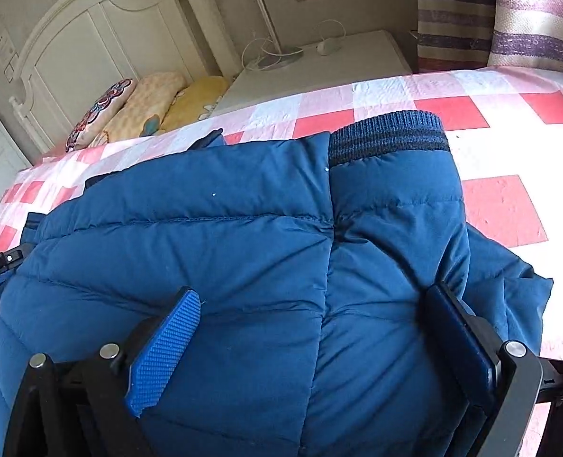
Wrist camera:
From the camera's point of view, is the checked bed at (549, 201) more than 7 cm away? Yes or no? yes
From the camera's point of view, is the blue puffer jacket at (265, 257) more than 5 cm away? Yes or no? yes
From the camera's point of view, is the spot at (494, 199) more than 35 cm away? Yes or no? no
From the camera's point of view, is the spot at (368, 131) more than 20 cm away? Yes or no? no
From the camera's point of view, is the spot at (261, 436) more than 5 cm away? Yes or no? yes
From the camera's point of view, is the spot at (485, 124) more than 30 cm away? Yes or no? no
